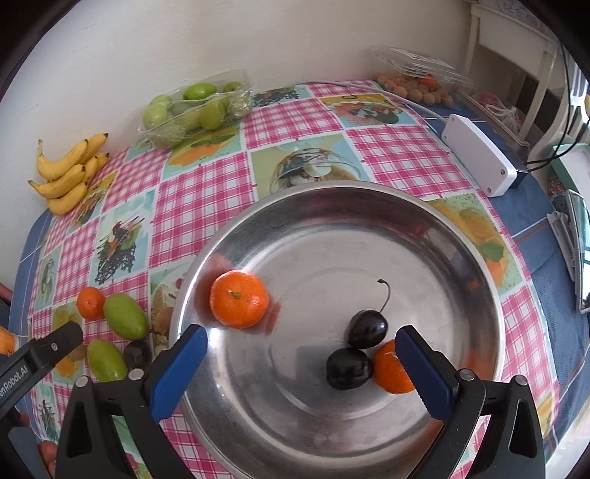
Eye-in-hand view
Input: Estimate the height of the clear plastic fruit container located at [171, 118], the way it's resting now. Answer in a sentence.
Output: Its top is 2.6 inches up.
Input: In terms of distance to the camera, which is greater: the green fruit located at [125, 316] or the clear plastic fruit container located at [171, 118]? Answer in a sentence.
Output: The clear plastic fruit container is the more distant one.
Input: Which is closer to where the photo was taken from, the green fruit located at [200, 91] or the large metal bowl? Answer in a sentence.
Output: That would be the large metal bowl.
